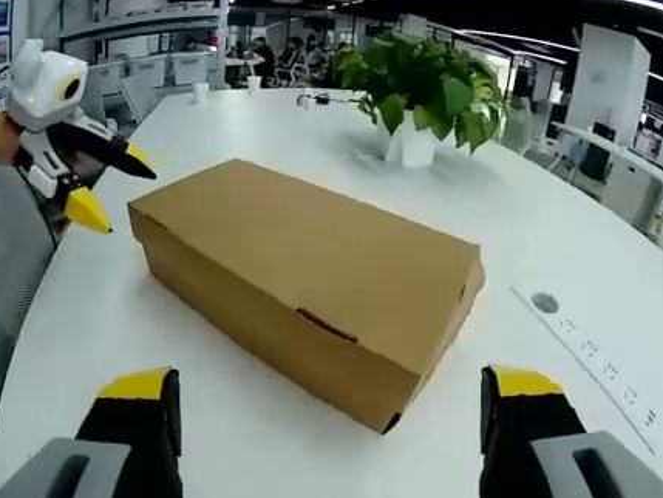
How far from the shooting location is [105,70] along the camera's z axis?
162.1 cm

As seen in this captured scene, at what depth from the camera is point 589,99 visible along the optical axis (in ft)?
11.41

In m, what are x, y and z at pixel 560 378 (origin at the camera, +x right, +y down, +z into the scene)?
(0.227, 0.133, 0.248)

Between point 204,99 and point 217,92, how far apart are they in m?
0.32

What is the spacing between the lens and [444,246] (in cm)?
25.7

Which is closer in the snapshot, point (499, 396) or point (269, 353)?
point (499, 396)

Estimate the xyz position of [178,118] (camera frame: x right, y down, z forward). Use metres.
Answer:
(-0.516, -0.433, 0.948)

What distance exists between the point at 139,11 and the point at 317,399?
3798 millimetres

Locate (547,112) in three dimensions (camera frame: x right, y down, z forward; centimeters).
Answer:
(372.0, -227.6, 431.9)

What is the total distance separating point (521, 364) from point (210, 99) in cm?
145.0

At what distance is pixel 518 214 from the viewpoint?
1.787ft

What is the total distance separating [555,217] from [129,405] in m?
0.72

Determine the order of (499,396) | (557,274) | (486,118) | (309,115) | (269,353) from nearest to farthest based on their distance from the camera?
(499,396) < (269,353) < (557,274) < (486,118) < (309,115)

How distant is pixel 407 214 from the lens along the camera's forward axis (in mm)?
500

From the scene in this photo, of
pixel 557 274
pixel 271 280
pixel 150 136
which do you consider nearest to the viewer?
pixel 271 280

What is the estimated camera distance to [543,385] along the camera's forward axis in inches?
2.98

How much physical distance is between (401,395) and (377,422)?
0.05 metres

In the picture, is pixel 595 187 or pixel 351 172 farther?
pixel 595 187

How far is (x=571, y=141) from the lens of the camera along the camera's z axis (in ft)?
10.57

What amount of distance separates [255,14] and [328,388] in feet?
23.72

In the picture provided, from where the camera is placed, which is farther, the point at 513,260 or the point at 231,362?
the point at 513,260

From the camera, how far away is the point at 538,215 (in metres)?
0.55

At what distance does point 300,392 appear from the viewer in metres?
0.24
